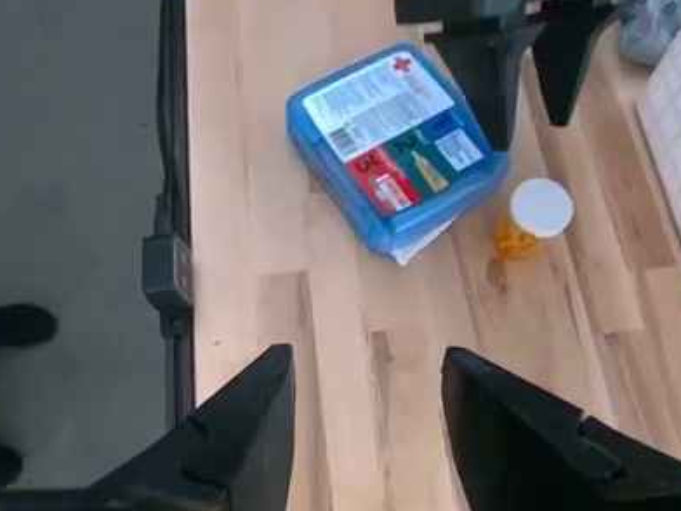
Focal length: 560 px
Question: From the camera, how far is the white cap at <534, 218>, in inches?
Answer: Maybe 16 inches.

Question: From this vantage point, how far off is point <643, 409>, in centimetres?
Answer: Somewhere near 43 centimetres.

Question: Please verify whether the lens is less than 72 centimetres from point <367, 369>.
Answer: Yes.

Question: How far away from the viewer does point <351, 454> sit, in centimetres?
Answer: I'd say 41 centimetres.

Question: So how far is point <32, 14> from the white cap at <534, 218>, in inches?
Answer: Around 67 inches.

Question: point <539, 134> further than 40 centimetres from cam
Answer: Yes.

